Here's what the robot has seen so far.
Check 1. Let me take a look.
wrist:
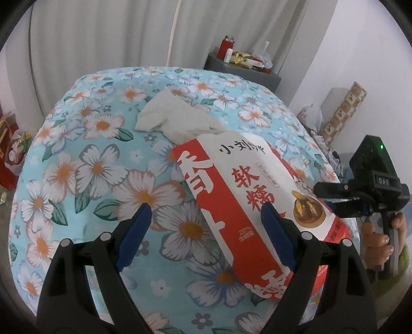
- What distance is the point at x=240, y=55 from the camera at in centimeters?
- 97.1 centimeters
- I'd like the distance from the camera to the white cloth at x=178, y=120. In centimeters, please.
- 24.0 centimeters
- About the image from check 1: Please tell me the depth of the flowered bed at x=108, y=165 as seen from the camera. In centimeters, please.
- 16.4 centimeters
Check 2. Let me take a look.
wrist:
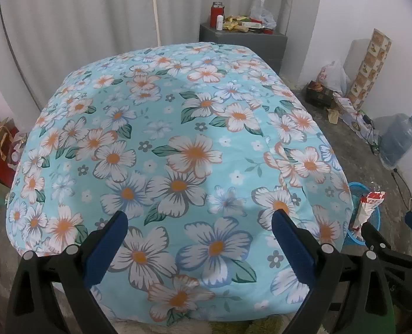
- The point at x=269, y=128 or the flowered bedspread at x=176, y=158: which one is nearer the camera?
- The flowered bedspread at x=176, y=158
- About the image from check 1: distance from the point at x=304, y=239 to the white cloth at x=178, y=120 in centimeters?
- 22.7 centimeters
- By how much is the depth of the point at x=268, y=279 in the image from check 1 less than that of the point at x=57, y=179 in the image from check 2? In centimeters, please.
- 11.5 centimeters
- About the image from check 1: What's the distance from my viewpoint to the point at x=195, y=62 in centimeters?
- 97.7 centimeters
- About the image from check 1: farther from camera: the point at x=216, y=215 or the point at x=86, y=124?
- The point at x=86, y=124
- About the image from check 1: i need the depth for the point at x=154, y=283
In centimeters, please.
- 10.4 centimeters
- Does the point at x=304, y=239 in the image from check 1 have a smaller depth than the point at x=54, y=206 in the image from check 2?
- Yep
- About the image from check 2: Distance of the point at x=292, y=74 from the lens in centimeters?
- 121.2 centimeters
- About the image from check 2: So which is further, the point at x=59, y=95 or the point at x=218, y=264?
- The point at x=59, y=95
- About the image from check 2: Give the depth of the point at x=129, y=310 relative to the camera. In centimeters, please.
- 12.6 centimeters
